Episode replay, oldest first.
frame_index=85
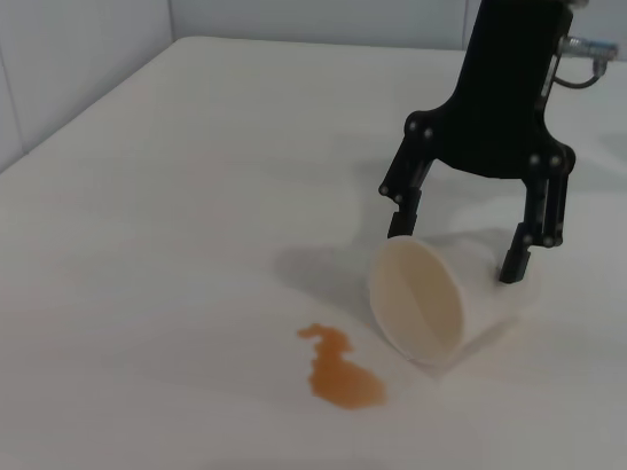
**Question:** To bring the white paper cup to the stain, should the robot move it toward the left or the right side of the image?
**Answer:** left

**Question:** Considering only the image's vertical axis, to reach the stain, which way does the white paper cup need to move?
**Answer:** down

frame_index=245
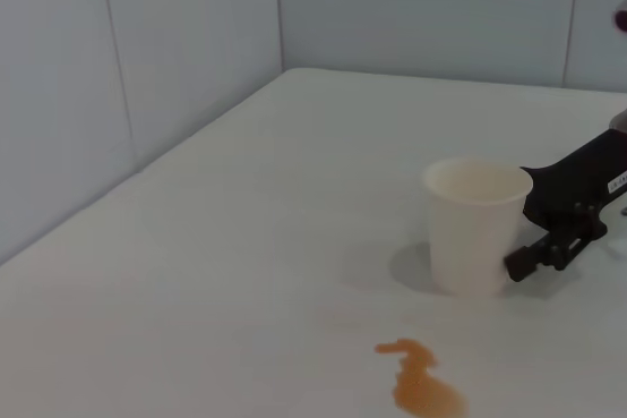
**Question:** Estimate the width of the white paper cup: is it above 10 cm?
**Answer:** no

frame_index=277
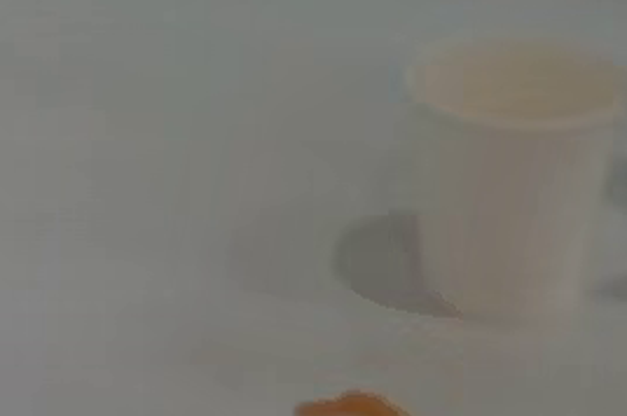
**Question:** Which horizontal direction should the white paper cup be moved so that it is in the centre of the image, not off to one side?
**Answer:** left

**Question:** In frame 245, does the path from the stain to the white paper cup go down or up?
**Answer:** up

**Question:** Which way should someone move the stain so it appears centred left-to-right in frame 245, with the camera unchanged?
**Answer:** left

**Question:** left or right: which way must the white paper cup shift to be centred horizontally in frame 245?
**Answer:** left

